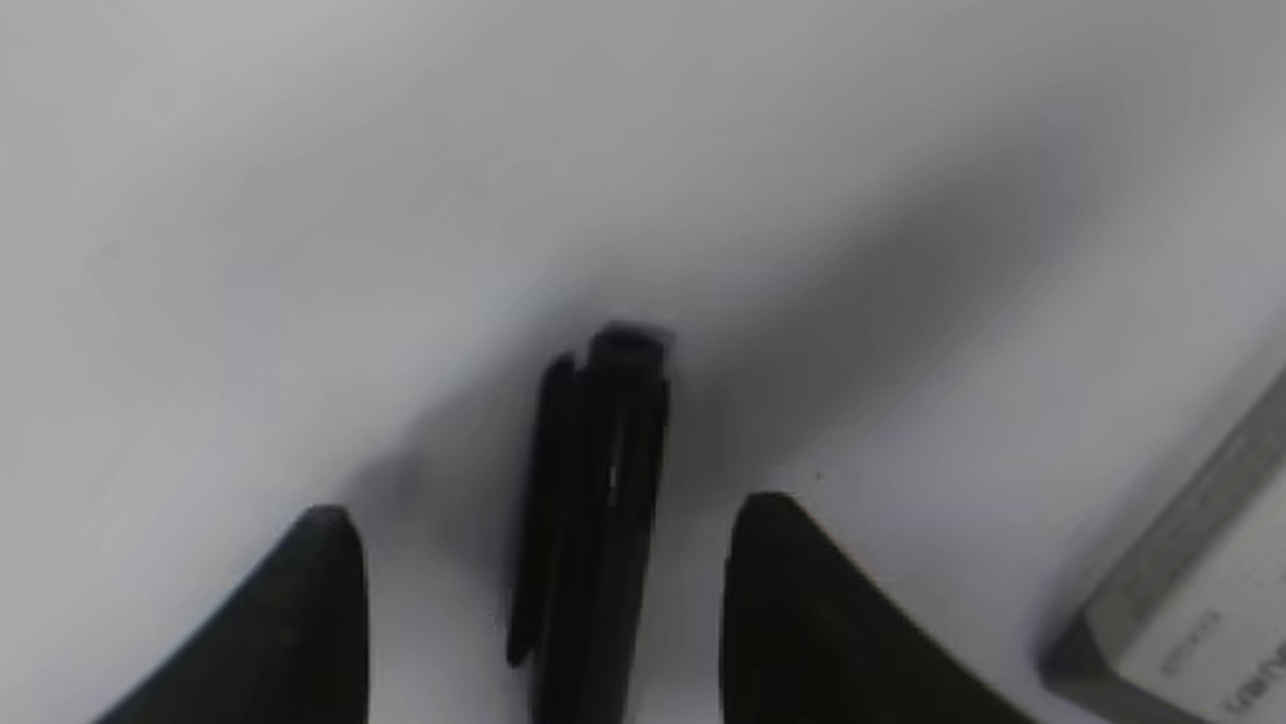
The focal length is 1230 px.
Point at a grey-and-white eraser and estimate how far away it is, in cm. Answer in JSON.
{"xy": [1239, 566], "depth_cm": 11.7}
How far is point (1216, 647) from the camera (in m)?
0.120
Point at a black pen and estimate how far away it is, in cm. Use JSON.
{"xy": [591, 614], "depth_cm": 12.9}
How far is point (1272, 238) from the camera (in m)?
0.114
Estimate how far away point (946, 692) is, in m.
0.084
